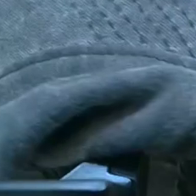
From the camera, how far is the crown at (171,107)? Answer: 7.1 cm
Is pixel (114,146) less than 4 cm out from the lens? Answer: no
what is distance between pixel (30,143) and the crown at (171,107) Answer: 4.3 cm
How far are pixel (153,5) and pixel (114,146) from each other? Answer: 4.8 cm
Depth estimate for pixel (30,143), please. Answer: 8.7 cm
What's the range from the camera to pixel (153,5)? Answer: 8.8 cm
